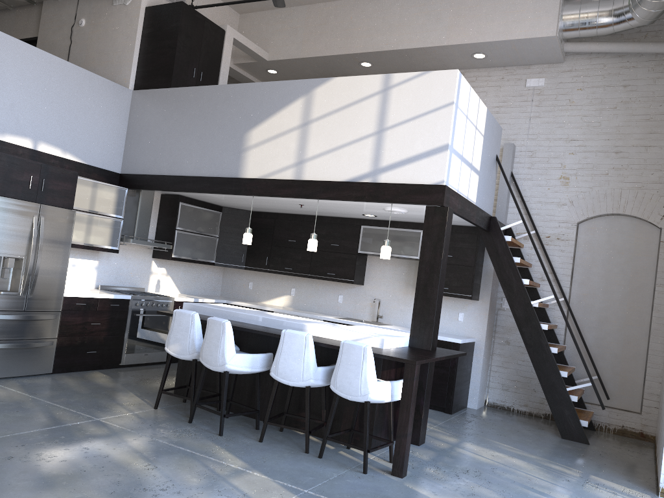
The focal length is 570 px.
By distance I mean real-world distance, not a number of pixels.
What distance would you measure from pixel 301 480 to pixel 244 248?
5292 mm

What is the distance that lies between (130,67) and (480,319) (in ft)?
18.4

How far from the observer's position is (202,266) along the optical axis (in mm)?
9001

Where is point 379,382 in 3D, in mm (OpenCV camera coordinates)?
(357, 945, 4369)

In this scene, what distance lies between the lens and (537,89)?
7.69 metres

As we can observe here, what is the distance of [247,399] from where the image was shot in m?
5.46

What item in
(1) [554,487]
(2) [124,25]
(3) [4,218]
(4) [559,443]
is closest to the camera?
(1) [554,487]

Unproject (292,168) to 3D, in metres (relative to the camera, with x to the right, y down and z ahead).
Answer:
(-0.42, -0.95, 6.16)

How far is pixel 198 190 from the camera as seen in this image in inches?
265

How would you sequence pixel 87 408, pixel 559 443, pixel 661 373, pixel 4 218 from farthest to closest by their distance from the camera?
1. pixel 661 373
2. pixel 559 443
3. pixel 4 218
4. pixel 87 408

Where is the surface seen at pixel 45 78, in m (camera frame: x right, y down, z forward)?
(-3.21, -2.01, 6.43)

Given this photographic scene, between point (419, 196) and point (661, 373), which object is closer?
point (419, 196)

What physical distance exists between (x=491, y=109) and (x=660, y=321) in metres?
3.46

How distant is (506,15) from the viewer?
7.14m

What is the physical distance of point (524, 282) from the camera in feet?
21.8

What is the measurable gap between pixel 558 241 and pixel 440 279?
2.86 metres

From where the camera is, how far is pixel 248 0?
7.58 metres

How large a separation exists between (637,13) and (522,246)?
2945mm

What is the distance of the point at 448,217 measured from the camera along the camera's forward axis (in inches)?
209

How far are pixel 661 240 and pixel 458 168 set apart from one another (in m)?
2.98

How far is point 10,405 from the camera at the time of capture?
15.8 feet

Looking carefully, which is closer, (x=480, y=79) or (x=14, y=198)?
(x=14, y=198)

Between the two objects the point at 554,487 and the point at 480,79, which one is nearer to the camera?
the point at 554,487
